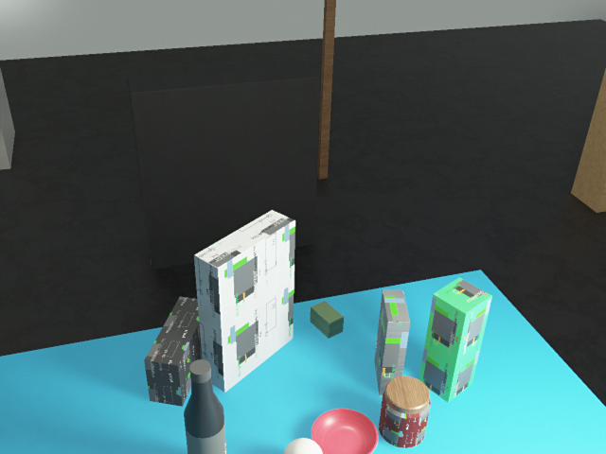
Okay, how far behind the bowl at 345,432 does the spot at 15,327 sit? about 1.33 m
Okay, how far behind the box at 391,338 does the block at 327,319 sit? about 0.19 m
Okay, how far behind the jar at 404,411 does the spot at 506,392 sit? about 0.16 m
